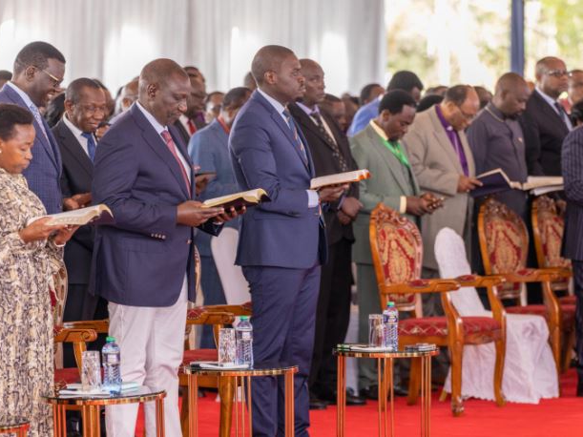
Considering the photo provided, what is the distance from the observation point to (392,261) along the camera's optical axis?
1221cm

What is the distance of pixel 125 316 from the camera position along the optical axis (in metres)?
8.39

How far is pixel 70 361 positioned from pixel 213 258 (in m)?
1.89

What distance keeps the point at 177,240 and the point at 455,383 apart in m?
3.51

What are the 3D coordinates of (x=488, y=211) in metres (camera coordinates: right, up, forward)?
(1.27, 0.05, 13.57)

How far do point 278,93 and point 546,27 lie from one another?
742 inches

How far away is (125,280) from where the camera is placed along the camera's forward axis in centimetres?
835

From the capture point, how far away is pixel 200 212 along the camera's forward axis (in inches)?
332

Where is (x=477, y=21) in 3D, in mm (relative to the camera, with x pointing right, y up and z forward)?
(2297, 2433, 26023)

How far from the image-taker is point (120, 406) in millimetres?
8249

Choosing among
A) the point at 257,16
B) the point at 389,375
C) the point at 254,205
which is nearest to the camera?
the point at 254,205

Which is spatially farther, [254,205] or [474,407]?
[474,407]

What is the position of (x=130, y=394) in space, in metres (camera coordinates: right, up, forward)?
(-0.55, -0.60, 7.22)

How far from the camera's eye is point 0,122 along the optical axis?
24.3 feet

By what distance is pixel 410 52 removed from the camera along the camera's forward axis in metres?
25.6

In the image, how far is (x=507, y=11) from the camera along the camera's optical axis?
26.1 m

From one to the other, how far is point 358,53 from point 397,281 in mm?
11996

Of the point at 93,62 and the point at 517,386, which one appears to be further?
the point at 93,62

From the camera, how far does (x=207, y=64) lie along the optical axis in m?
20.3

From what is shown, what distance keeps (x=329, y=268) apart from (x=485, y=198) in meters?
2.54

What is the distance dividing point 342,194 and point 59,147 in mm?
1499

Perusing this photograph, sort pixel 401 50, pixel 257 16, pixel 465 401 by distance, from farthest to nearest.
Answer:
pixel 401 50 > pixel 257 16 > pixel 465 401

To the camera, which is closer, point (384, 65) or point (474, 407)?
point (474, 407)
